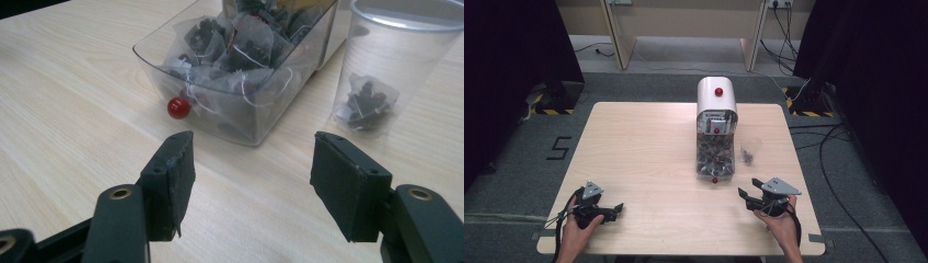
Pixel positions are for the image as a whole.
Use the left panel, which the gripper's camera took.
<question>For my lab report, what is the width of the red knob seen at (178,107) (mm)? Roughly is fine.</question>
<answer>18mm</answer>
<question>So how far away from us is the red knob seen at (178,107) in this picture?
A) 182mm B) 343mm</question>
<answer>A)</answer>
